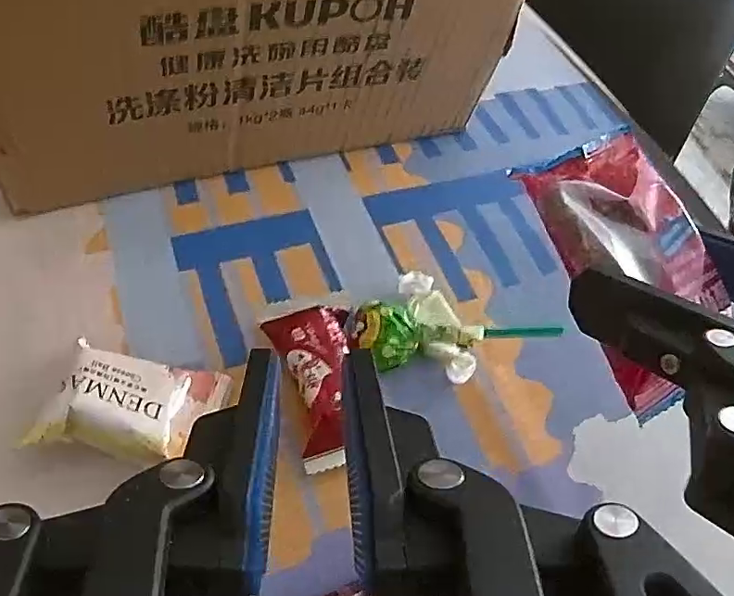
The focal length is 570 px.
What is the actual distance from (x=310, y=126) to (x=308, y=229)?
4.5 centimetres

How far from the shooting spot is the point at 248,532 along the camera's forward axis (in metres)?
0.08

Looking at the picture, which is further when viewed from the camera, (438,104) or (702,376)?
(438,104)

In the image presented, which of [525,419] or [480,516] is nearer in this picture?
[480,516]

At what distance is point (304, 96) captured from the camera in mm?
221

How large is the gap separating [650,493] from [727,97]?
2229mm

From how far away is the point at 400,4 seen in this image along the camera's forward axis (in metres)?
0.19

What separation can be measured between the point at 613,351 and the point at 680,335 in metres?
0.03

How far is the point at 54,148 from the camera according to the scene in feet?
0.61

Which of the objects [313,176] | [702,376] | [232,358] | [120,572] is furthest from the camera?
[313,176]

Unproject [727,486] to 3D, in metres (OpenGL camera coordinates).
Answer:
(0.059, -0.033, -0.076)

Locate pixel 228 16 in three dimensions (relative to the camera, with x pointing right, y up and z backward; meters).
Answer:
(-0.045, 0.094, -0.169)

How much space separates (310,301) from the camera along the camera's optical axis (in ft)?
0.74

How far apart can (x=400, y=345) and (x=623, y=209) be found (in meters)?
0.09

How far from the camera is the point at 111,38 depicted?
0.514 feet

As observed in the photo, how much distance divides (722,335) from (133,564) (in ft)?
0.37

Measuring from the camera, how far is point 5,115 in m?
0.16

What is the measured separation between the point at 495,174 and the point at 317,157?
0.09 meters

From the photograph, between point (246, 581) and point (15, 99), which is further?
point (15, 99)

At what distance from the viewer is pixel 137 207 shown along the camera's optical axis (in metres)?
0.23

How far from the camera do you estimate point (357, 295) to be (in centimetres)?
23.1

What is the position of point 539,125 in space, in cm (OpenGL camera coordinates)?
(10.2, 9.7, -31.0)

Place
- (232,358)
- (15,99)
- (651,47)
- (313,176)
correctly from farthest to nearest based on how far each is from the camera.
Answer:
(651,47)
(313,176)
(232,358)
(15,99)
